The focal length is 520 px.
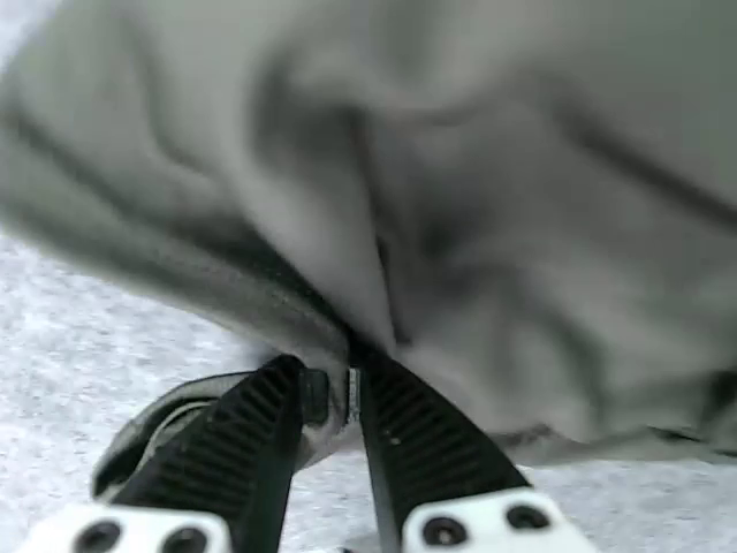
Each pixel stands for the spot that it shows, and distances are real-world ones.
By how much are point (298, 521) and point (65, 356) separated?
111 mm

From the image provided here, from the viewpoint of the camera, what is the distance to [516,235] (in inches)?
5.34

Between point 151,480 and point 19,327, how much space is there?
101 mm

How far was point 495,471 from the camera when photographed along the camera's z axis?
0.277 feet

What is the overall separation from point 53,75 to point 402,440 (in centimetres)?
10.8

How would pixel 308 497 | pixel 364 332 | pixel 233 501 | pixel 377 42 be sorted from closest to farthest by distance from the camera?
pixel 233 501
pixel 377 42
pixel 364 332
pixel 308 497

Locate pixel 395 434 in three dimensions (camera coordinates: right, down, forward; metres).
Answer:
(0.007, 0.029, 0.094)

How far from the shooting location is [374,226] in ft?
0.442

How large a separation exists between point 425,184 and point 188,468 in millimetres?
82

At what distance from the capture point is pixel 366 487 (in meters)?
0.199

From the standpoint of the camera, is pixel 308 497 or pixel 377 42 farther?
pixel 308 497

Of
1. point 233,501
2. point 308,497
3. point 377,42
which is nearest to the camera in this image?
point 233,501

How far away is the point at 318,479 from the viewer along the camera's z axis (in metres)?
0.196

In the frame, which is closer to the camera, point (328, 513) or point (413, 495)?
point (413, 495)

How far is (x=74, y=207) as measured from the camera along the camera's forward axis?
5.19 inches

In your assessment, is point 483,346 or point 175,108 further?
point 483,346

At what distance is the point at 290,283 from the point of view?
0.138 meters

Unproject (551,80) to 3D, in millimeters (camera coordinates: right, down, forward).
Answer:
(42, -41, 113)

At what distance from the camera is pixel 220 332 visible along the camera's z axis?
0.516 ft

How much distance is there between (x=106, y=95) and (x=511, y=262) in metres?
0.107

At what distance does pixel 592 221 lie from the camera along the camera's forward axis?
5.21 inches

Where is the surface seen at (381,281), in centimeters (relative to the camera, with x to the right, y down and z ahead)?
(0.7, 0.3, 13.9)
